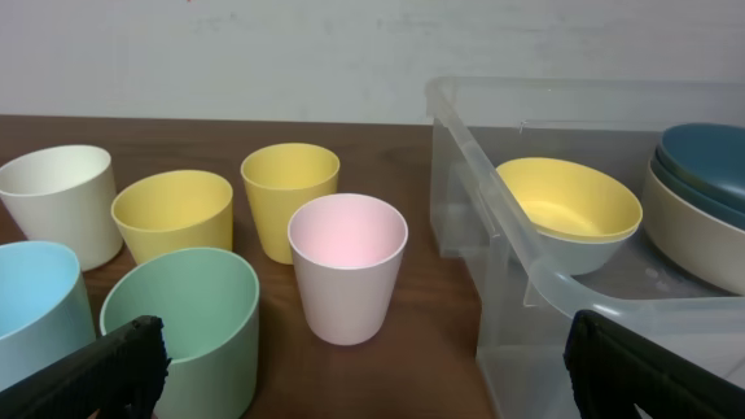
The fingertips would draw level with the yellow bowl at <581, 206> after a forward move of 261 mm.
With the gripper as reference, the dark blue bowl at <715, 155> sits to the right.
Measured sideways from the fingers, the position of the pink cup at <347, 226> is 7 mm to the left.
The Euclidean distance from the gripper fingertips to the beige bowl at <719, 252> is 340 mm.
